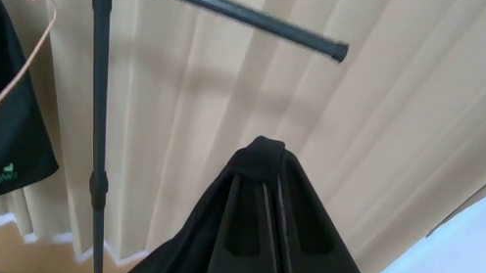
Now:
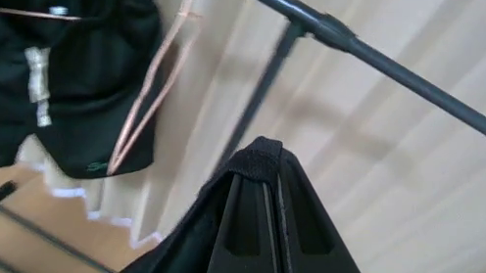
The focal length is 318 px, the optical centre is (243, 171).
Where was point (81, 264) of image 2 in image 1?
out of view
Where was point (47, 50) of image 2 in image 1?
out of view
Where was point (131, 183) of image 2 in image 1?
[55, 195]
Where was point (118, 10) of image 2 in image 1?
out of view
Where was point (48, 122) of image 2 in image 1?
out of view
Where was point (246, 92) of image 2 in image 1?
[133, 73]
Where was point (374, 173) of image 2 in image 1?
[284, 130]
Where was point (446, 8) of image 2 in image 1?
out of view
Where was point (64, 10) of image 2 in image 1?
out of view
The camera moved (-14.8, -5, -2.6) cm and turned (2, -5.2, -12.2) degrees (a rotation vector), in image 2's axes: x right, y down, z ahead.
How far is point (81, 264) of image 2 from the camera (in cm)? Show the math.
In image 1: out of view, so can't triangulate
Depth ≈ 124.1 cm
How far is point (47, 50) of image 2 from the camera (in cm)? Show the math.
In image 1: out of view, so can't triangulate
Depth ≈ 52.8 cm
